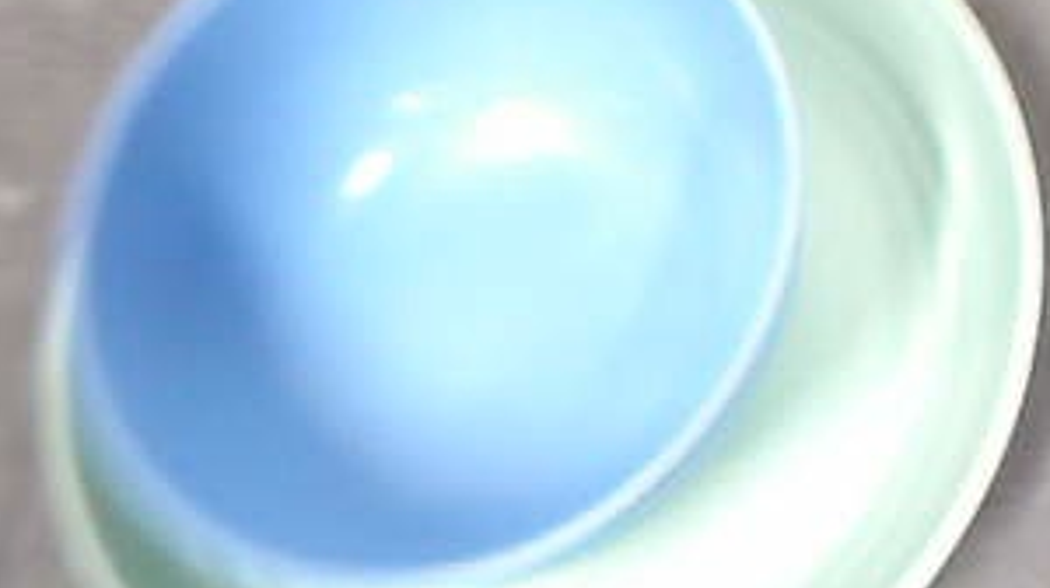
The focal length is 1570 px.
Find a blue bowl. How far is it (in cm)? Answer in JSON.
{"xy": [439, 194], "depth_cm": 34.4}
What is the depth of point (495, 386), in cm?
32.8
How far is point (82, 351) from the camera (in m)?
0.291
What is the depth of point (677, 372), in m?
0.315
